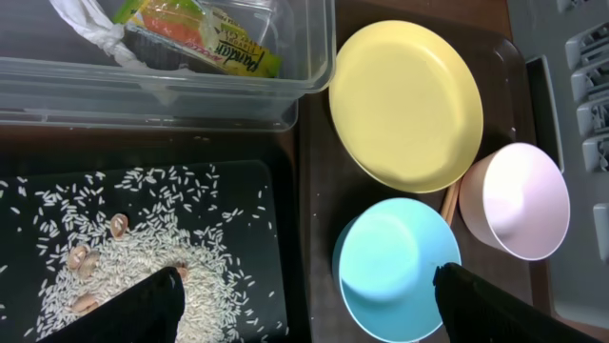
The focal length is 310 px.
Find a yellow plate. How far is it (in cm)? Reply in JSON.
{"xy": [406, 105], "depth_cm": 33.9}
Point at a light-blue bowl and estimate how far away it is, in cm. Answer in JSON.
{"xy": [396, 242], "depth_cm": 31.0}
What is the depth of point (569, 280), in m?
0.350
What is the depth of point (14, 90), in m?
0.202
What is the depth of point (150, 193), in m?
0.253
